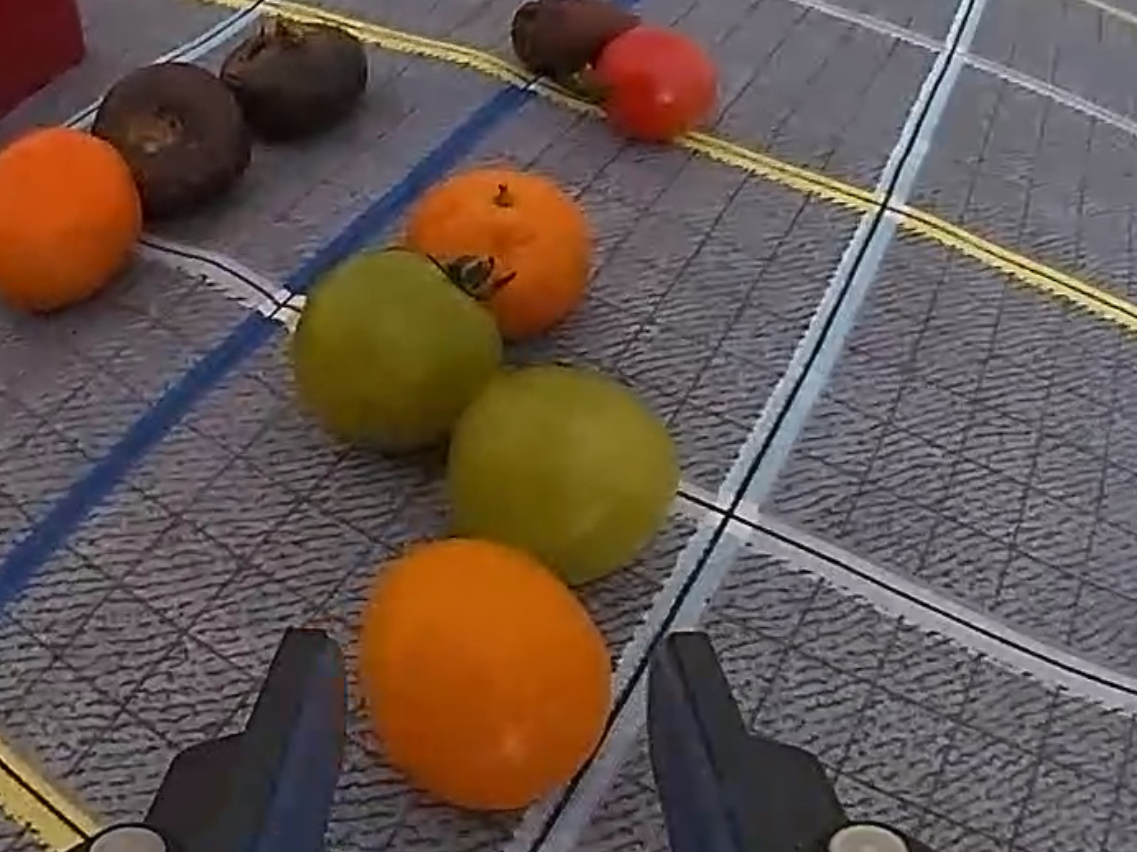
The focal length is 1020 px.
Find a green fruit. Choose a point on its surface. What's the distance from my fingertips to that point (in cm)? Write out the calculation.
Where the fingertips would meet: pixel (505, 679), depth ≈ 12.9 cm
Green fruit: pixel (561, 466), depth ≈ 15.1 cm
Forward = object depth − fingertip depth = 15.1 − 12.9 = 2.2 cm
Right of the fingertips ≈ 0.9 cm
Down from the fingertips ≈ -2.7 cm
Straight-line distance = √(forward² + right² + down²) = √(2.2² + 0.9² + (-2.7)²) = 3.6 cm
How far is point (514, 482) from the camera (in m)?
0.15
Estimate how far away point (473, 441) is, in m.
0.16
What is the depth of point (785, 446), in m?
0.19
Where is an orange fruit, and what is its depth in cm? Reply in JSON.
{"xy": [479, 660], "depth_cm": 12.8}
